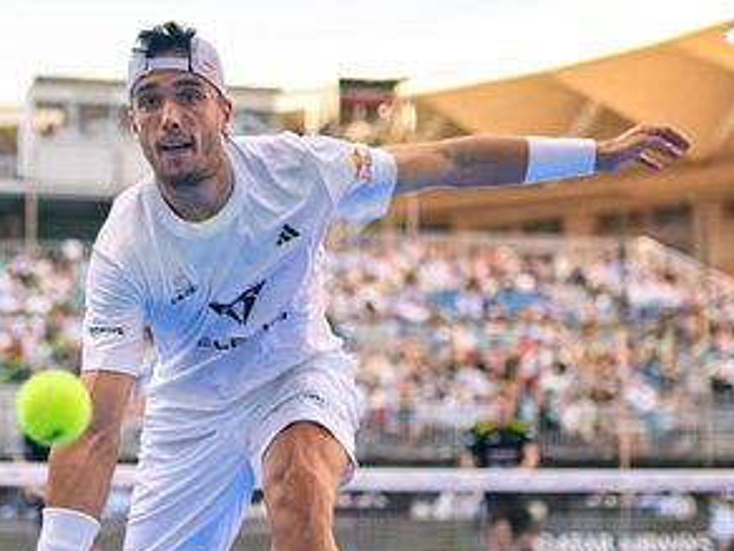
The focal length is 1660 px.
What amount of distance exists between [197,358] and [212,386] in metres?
0.10

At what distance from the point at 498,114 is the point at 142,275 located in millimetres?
38719

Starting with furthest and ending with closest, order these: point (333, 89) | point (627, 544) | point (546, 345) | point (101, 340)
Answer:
point (333, 89) > point (546, 345) > point (627, 544) > point (101, 340)

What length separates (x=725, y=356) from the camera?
90.2 ft

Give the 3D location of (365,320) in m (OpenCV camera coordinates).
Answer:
(-0.03, 0.70, 26.01)

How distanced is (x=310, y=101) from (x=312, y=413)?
36349mm

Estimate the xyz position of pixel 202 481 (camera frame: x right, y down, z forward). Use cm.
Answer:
(-53, 66, 531)

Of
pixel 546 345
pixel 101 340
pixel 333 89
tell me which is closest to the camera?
pixel 101 340

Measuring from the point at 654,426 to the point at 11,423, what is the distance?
7515mm

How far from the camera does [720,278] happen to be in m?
41.3

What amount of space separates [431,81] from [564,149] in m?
36.6

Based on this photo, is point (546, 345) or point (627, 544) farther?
point (546, 345)

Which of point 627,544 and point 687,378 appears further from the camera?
point 687,378

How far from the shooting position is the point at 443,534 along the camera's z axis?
19723 millimetres

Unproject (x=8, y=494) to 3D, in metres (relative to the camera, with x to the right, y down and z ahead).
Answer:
(-3.86, 2.36, 17.62)

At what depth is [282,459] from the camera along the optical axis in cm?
487

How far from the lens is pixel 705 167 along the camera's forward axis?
43870 mm

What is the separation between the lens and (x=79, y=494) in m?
4.49

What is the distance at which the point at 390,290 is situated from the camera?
3139 centimetres

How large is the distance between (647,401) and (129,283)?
21.4m

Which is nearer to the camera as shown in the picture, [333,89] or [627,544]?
[627,544]

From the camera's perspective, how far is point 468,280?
32797 millimetres

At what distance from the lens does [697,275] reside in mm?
37048
